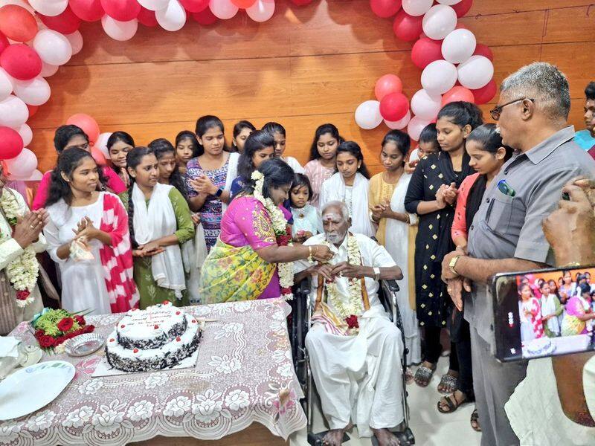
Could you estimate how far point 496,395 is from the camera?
183cm

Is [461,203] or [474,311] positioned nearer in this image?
[474,311]

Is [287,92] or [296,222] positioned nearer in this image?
[296,222]

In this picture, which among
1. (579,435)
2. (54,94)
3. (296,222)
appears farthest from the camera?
(54,94)

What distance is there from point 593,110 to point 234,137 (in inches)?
110

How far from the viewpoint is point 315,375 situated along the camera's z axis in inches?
98.6

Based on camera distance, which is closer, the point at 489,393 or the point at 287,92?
the point at 489,393

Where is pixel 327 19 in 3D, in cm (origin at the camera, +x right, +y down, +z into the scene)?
(30, -205, 407)

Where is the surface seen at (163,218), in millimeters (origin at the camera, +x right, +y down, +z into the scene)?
(-1026, -31, 3090)

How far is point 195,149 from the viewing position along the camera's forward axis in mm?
3674

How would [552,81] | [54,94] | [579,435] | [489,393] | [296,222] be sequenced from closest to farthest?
1. [579,435]
2. [552,81]
3. [489,393]
4. [296,222]
5. [54,94]

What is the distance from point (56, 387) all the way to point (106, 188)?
1.90m

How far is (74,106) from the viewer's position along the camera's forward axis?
404 cm

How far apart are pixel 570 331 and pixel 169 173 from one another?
10.2 feet

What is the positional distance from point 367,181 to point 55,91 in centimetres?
317

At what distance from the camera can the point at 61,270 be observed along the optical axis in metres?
2.76

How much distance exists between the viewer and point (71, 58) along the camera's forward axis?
3951mm

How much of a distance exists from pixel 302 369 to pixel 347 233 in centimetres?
96

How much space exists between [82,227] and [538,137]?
2.57 meters

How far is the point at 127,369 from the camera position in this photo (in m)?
1.73

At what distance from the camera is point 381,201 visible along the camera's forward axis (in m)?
3.37

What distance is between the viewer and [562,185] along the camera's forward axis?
56.8 inches

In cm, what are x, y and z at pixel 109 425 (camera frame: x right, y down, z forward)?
(-69, 74, 148)
